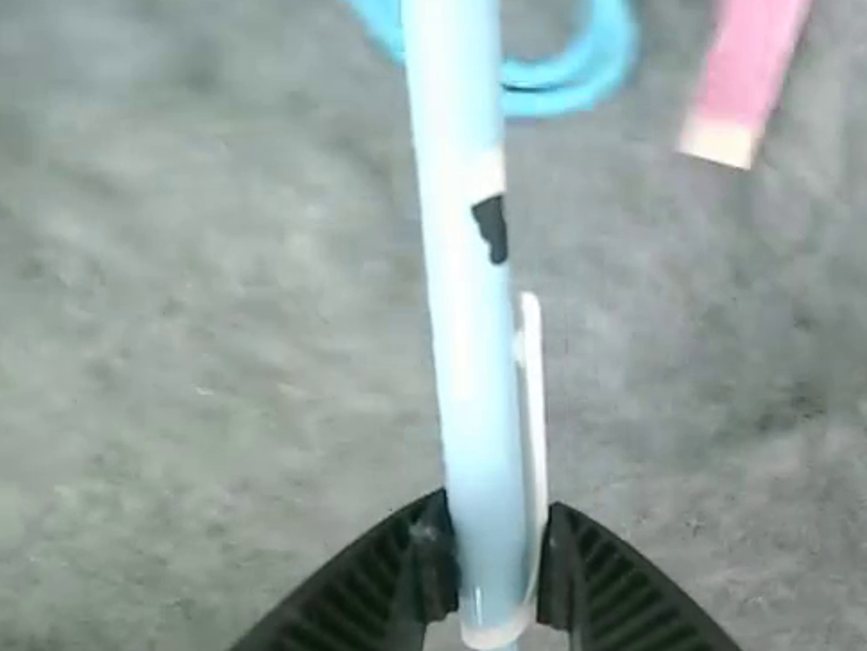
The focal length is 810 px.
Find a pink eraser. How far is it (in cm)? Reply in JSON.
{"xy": [763, 0], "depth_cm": 17.2}
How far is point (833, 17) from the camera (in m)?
0.188
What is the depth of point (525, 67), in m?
0.185
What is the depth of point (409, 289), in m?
0.200
